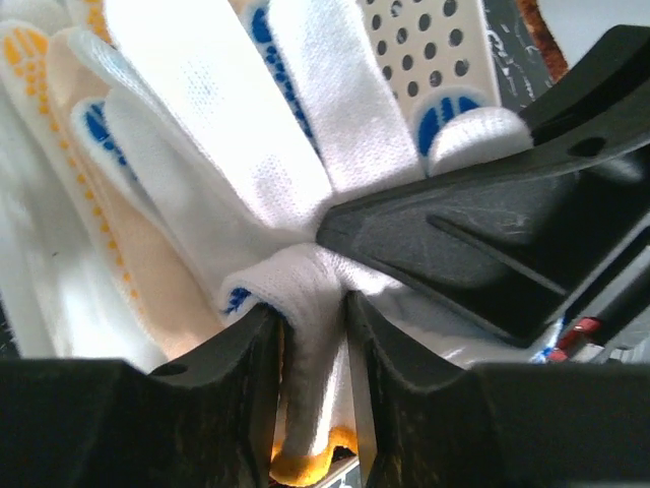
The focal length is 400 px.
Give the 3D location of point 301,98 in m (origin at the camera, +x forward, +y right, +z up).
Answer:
(0.121, -0.005, 0.046)

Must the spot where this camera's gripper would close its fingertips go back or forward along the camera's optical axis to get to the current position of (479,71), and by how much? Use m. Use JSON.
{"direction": "forward", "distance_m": 0.044}

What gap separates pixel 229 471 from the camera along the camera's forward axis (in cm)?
7.1

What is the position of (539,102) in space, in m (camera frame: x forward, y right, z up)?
(0.135, 0.076, 0.050)

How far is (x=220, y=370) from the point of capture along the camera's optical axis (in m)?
0.073

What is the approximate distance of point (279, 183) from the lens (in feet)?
0.408

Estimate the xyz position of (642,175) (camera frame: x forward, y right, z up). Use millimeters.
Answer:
(109, 90, 20)

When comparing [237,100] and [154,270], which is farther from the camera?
[154,270]

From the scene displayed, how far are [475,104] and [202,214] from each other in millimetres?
146

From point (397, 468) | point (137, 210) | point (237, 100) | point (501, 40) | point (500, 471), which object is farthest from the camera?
point (501, 40)

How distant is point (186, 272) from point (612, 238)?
139 mm

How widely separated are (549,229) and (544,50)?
1.429ft

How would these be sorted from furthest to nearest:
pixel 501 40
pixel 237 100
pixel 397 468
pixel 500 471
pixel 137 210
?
1. pixel 501 40
2. pixel 137 210
3. pixel 237 100
4. pixel 397 468
5. pixel 500 471

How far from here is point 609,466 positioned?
0.094 ft

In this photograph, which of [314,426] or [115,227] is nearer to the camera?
[314,426]

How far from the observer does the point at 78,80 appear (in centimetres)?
13.9

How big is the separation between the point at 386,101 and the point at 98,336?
0.477ft

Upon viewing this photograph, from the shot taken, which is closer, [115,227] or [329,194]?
[329,194]

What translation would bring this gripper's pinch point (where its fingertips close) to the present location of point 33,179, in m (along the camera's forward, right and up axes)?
(0.003, -0.109, 0.045)

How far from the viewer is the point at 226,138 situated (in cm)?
12.2

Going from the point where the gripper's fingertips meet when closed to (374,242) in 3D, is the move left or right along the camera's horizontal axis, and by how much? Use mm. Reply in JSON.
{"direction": "right", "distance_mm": 19}

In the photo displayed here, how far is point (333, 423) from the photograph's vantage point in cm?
13.5

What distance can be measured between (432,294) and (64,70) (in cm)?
14.9

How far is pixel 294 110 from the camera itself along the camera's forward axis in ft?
0.403

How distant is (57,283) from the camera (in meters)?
0.157

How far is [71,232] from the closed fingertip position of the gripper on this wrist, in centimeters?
10.3

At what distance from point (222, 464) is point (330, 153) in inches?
3.47
